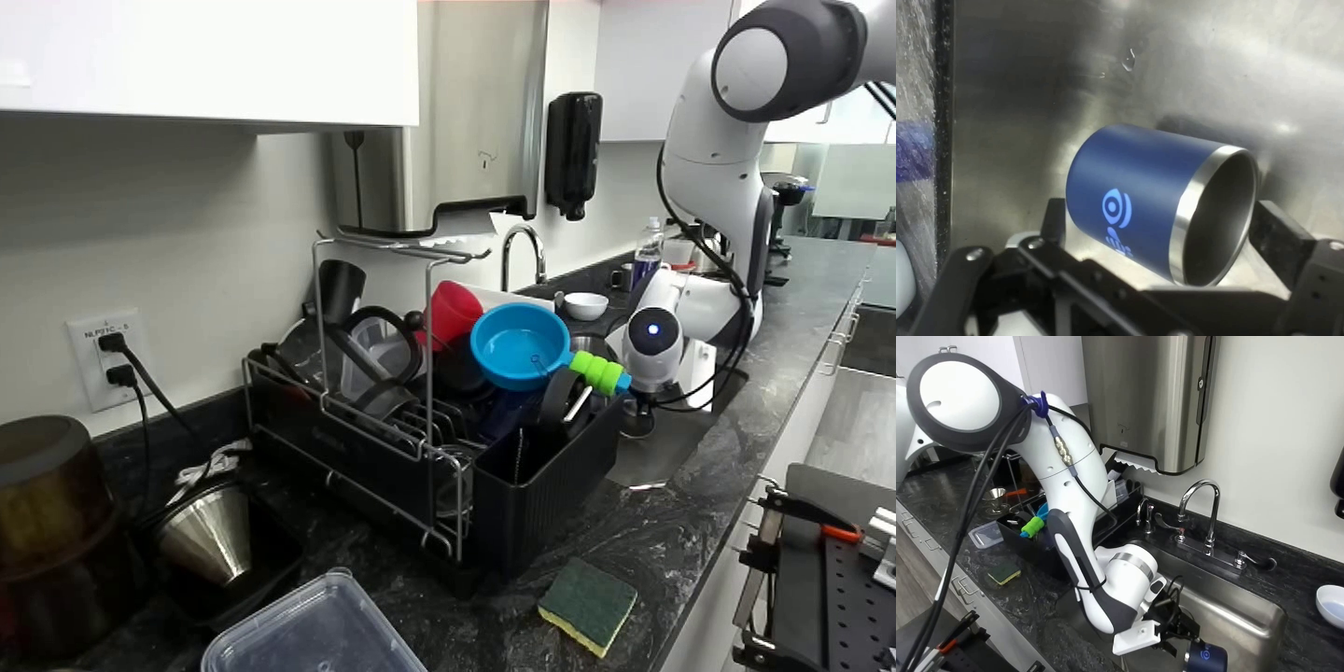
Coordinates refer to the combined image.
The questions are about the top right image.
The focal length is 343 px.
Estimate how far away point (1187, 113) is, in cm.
27.3
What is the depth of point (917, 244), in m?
0.39
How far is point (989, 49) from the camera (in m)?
0.27
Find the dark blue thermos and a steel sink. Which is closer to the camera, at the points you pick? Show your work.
Dark blue thermos: pixel (1135, 191), depth: about 21.9 cm
Steel sink: pixel (1008, 93), depth: about 29.9 cm
Compare the depths: 21.9 < 29.9
Answer: dark blue thermos
